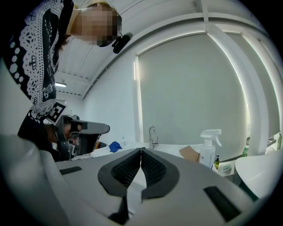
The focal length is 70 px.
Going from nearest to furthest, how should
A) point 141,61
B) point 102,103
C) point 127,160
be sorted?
1. point 127,160
2. point 141,61
3. point 102,103

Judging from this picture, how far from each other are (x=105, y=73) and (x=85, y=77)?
1.18m

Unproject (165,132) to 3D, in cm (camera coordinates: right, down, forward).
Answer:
(31.7, 23.1, 84.3)

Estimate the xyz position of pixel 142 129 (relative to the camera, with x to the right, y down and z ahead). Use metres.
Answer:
(0.018, 0.225, 1.032)

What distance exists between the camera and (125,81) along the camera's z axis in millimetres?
1117

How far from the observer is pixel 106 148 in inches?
28.67

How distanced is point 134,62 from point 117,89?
0.64 meters

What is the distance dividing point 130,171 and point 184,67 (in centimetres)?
118.8

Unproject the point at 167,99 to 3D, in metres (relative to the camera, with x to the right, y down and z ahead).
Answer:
(0.354, -0.224, 0.855)

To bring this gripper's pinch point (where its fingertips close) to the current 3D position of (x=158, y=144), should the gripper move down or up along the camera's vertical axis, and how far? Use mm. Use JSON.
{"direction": "down", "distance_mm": 263}

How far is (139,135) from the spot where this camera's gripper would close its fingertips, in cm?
89.4

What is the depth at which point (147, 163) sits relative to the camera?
8.4 centimetres

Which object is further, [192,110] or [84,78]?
[84,78]

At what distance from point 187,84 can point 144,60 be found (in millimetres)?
981

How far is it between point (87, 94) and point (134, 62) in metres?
2.92

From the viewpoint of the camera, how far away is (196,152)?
1.314ft

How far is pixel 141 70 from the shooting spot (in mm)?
1135

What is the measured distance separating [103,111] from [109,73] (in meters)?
1.07

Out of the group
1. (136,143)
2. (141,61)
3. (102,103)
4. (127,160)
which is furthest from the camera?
(102,103)

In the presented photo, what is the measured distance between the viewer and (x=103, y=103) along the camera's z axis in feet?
4.92

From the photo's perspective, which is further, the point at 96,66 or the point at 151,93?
the point at 96,66

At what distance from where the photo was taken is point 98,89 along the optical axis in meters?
1.83

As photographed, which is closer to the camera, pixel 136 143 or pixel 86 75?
pixel 136 143

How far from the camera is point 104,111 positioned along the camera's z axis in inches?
56.84

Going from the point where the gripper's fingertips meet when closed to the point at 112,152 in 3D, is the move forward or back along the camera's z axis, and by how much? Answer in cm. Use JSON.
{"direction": "forward", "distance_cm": 52.5}

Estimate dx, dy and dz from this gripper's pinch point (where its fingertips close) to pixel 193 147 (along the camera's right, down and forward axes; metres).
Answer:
(0.475, 0.236, 0.370)

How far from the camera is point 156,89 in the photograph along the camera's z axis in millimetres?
951
